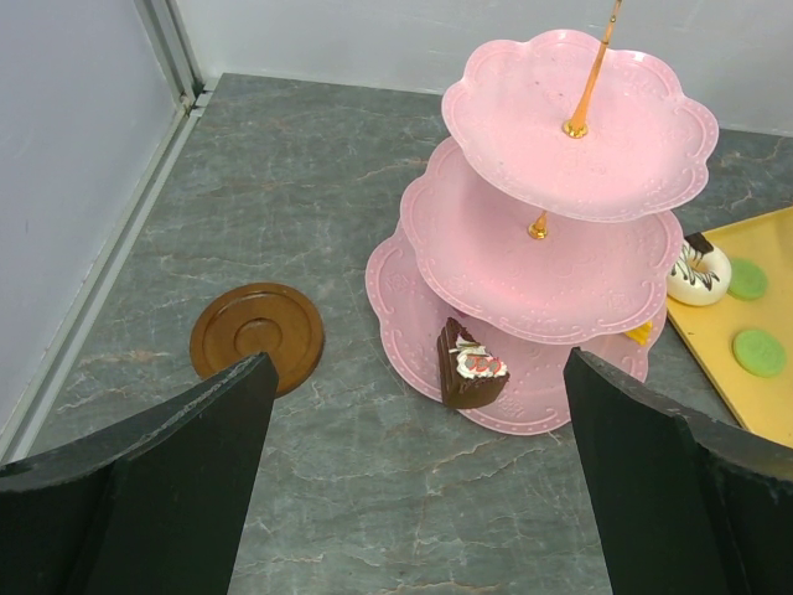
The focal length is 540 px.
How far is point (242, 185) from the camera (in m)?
0.555
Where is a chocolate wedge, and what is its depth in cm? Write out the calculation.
Position in the image: (473, 372)
Edges: (441, 393), (483, 346)
Size in the image = √((483 - 441)² + (393 - 346)²) = 63 px
Real size ≈ 4.9 cm
Depth = focal length × real size / size in the image = 540 × 4.9 / 63 = 42.0 cm
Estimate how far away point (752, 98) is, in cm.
61.0
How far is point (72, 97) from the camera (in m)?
0.489
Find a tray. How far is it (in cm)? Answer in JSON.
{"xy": [783, 241], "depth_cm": 54.4}
